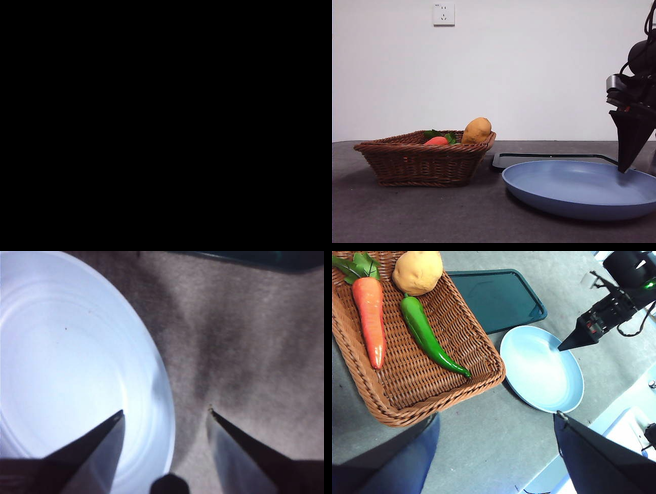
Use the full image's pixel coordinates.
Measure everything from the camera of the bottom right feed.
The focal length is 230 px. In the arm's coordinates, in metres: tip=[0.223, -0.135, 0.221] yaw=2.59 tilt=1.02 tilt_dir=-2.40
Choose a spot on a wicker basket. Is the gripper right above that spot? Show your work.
Wicker basket: at (484, 359)
Going straight down, the gripper lands at: (430, 481)
Offset right in the picture ~ 0.047 m
Offset up in the picture ~ 0.171 m
Picture right, in the arm's axes = (cos(yaw), sin(yaw)) = (cos(2.59), sin(2.59)) = (-0.852, 0.524)
Picture up, in the arm's axes = (-sin(yaw), cos(yaw)) = (-0.524, -0.852)
Move = offset right * picture right + offset up * picture up = 0.047 * (-0.852, 0.524) + 0.171 * (-0.524, -0.852) = (-0.130, -0.121) m
Target = tip + move = (0.223, -0.135) + (-0.130, -0.121) = (0.093, -0.256) m
Distance to move = sqrt((-0.130)**2 + (-0.121)**2) = 0.178 m
Lined up (within 0.02 m)? 0.178 >= 0.02, so no
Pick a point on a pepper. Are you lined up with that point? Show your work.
Pepper: at (426, 336)
Going straight down, the gripper lands at: (430, 481)
Offset right in the picture ~ -0.045 m
Offset up in the picture ~ 0.191 m
Picture right, in the arm's axes = (cos(yaw), sin(yaw)) = (cos(2.59), sin(2.59)) = (-0.852, 0.524)
Picture up, in the arm's axes = (-sin(yaw), cos(yaw)) = (-0.524, -0.852)
Move = offset right * picture right + offset up * picture up = -0.045 * (-0.852, 0.524) + 0.191 * (-0.524, -0.852) = (-0.062, -0.186) m
Target = tip + move = (0.223, -0.135) + (-0.062, -0.186) = (0.161, -0.321) m
Distance to move = sqrt((-0.062)**2 + (-0.186)**2) = 0.196 m
Lined up (within 0.02 m)? 0.196 >= 0.02, so no
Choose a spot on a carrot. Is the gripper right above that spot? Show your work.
Carrot: at (371, 314)
Going straight down, the gripper lands at: (430, 481)
Offset right in the picture ~ -0.120 m
Offset up in the picture ~ 0.194 m
Picture right, in the arm's axes = (cos(yaw), sin(yaw)) = (cos(2.59), sin(2.59)) = (-0.852, 0.524)
Picture up, in the arm's axes = (-sin(yaw), cos(yaw)) = (-0.524, -0.852)
Move = offset right * picture right + offset up * picture up = -0.120 * (-0.852, 0.524) + 0.194 * (-0.524, -0.852) = (0.001, -0.228) m
Target = tip + move = (0.223, -0.135) + (0.001, -0.228) = (0.224, -0.363) m
Distance to move = sqrt(0.001**2 + (-0.228)**2) = 0.228 m
Lined up (within 0.02 m)? 0.228 >= 0.02, so no
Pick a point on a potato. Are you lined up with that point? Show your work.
Potato: at (418, 271)
Going straight down, the gripper lands at: (430, 481)
Offset right in the picture ~ -0.077 m
Offset up in the picture ~ 0.276 m
Picture right, in the arm's axes = (cos(yaw), sin(yaw)) = (cos(2.59), sin(2.59)) = (-0.852, 0.524)
Picture up, in the arm's axes = (-sin(yaw), cos(yaw)) = (-0.524, -0.852)
Move = offset right * picture right + offset up * picture up = -0.077 * (-0.852, 0.524) + 0.276 * (-0.524, -0.852) = (-0.079, -0.276) m
Target = tip + move = (0.223, -0.135) + (-0.079, -0.276) = (0.144, -0.411) m
Distance to move = sqrt((-0.079)**2 + (-0.276)**2) = 0.287 m
Lined up (within 0.02 m)? 0.287 >= 0.02, so no
